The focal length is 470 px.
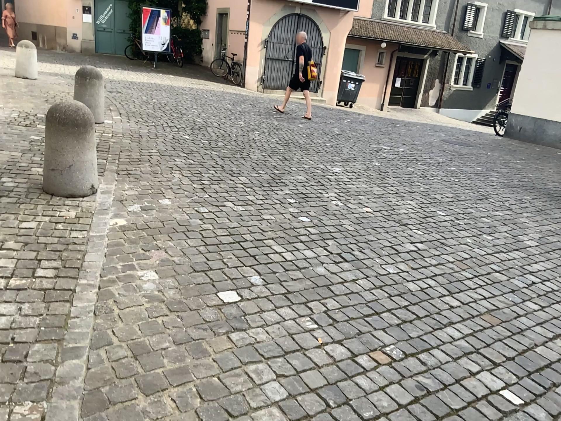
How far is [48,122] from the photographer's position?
3.43 m

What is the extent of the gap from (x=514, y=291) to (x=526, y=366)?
0.95 metres

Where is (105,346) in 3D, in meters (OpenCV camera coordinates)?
(-0.72, 0.57, 1.97)

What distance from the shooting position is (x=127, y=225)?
10.5 ft

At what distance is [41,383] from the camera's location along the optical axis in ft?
5.68

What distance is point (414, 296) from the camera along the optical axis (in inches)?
114

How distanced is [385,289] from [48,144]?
2.60m

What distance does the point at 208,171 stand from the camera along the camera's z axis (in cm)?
478

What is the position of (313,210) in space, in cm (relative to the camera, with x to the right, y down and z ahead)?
(33, 0, 415)

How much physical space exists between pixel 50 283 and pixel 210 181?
2.23 meters

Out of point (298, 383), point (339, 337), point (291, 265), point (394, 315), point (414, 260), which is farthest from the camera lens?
point (414, 260)

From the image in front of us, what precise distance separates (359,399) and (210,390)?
0.61 m

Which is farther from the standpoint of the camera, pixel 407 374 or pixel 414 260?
pixel 414 260

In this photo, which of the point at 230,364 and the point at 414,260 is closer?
the point at 230,364

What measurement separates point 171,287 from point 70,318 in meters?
0.53

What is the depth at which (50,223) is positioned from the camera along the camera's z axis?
3.04 metres

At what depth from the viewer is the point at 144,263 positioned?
2705mm

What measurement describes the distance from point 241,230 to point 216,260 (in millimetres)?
584

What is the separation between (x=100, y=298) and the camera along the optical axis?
231 cm

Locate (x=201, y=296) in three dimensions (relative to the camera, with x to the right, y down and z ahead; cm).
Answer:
(-39, 45, 246)

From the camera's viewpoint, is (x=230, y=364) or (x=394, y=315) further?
(x=394, y=315)

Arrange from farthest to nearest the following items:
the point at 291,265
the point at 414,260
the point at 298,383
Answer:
the point at 414,260, the point at 291,265, the point at 298,383

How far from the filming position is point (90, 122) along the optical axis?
11.4 feet
